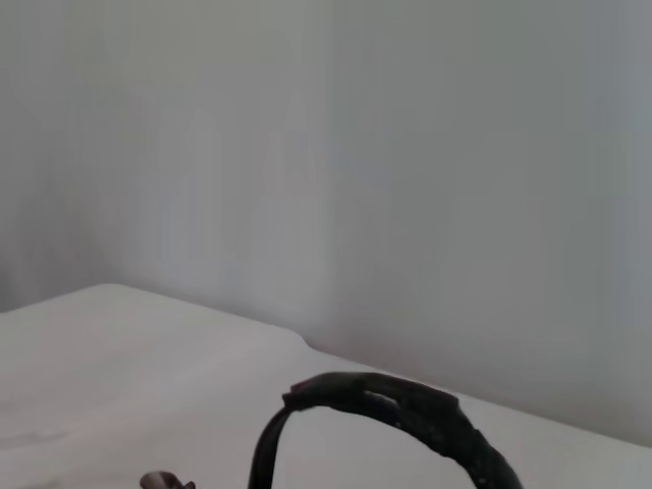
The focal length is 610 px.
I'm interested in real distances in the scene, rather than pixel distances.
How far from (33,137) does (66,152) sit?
10.1cm

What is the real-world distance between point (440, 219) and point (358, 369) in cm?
16.5

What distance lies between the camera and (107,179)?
2.914 feet

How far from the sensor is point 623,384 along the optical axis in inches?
18.82

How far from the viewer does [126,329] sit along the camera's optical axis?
0.736 m

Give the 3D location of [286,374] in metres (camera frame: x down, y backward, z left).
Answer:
(0.122, -0.586, 0.044)

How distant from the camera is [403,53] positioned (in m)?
0.531

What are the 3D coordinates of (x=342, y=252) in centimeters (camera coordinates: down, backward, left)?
(0.6, -63.3, -1.0)

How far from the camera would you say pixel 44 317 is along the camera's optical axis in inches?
31.38

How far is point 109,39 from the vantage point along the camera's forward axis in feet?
2.623

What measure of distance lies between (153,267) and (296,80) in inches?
15.23

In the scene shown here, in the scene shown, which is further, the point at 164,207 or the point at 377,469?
the point at 164,207

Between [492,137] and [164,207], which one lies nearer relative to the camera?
[492,137]

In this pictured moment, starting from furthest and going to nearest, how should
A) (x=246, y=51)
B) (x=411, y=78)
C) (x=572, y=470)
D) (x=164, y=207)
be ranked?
(x=164, y=207) → (x=246, y=51) → (x=411, y=78) → (x=572, y=470)

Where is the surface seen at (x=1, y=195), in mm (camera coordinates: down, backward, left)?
(-93, -1130, 601)

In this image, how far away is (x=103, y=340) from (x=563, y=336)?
19.34 inches

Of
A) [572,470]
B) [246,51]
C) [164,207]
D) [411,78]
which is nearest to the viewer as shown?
[572,470]

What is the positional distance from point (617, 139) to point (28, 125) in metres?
0.892

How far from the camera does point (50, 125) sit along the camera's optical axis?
3.122 feet

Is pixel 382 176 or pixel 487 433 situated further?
pixel 382 176

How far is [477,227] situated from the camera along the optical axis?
1.730 ft

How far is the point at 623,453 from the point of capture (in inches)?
17.45
